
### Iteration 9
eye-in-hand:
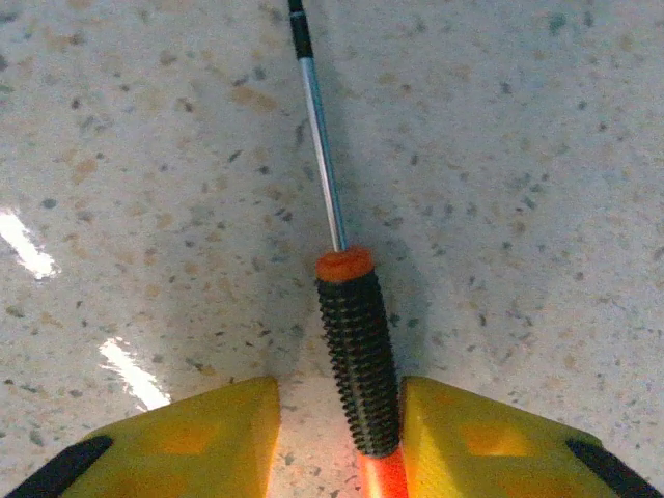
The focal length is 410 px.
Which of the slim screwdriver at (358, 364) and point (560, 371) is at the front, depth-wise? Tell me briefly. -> The nearer one is the slim screwdriver at (358, 364).
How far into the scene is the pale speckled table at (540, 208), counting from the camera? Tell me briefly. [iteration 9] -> I'd say 8.9 cm.

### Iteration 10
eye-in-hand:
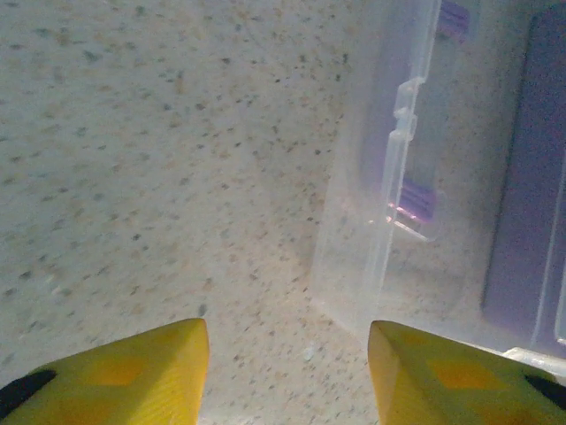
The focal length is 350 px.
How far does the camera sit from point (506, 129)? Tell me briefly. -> About 25.7 cm from the camera.
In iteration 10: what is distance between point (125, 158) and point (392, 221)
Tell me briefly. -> I get 10.1 cm.
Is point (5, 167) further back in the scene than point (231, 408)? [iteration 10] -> no
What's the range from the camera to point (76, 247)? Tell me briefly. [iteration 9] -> Close to 7.7 cm.
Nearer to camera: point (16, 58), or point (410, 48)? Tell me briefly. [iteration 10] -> Point (16, 58), by the look of it.
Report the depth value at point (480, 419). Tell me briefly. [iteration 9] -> Its depth is about 7.0 cm.
